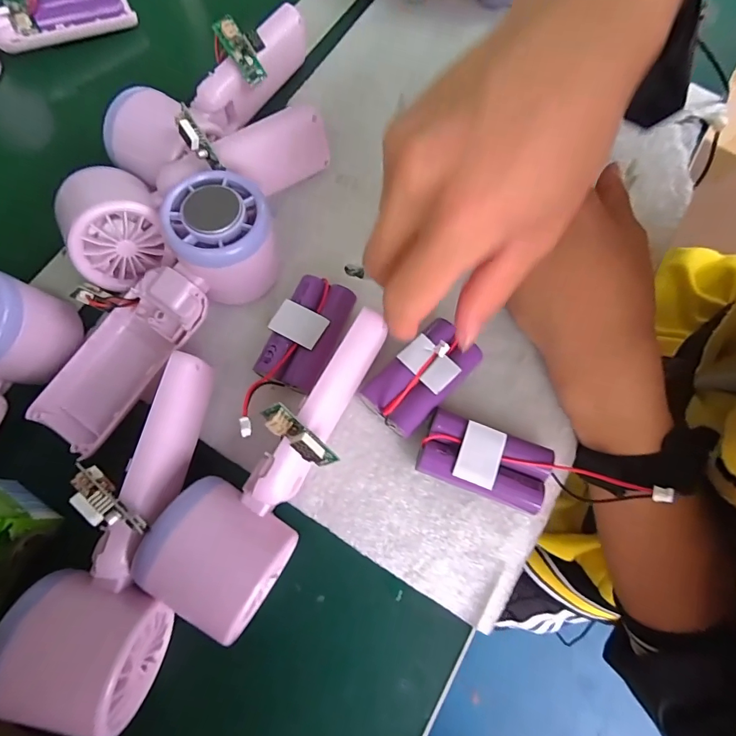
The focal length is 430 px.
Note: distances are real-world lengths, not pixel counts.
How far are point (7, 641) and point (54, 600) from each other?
0.02 meters

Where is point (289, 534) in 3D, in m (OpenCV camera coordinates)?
(-0.040, 0.084, 0.217)

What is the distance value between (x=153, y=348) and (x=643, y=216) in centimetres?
32.3

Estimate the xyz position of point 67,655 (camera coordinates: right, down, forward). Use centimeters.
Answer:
(-12.8, 12.3, 18.4)

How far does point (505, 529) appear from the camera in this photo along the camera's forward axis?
0.23m

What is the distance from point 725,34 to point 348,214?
14.29 inches

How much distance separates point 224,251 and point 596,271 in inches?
7.37

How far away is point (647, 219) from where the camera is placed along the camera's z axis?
0.29 m

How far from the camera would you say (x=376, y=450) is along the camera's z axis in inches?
9.41

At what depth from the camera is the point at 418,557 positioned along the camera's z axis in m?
0.23

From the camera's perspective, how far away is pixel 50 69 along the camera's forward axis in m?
0.37

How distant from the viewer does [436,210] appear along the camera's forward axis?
0.14 m

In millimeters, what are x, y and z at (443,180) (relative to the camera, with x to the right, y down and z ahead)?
(25, -61, 139)

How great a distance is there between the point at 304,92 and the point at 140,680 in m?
0.37

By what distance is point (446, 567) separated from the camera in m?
0.23

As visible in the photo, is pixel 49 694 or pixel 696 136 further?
pixel 696 136

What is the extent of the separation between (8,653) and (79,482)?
0.07 meters

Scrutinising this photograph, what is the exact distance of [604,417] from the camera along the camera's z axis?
0.23 m

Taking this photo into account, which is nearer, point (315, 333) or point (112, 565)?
point (112, 565)

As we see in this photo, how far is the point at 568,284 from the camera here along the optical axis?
0.22 metres

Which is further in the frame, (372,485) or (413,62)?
(413,62)

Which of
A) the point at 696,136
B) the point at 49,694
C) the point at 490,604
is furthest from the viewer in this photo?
the point at 696,136

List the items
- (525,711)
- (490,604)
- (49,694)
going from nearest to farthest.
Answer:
(49,694) < (490,604) < (525,711)
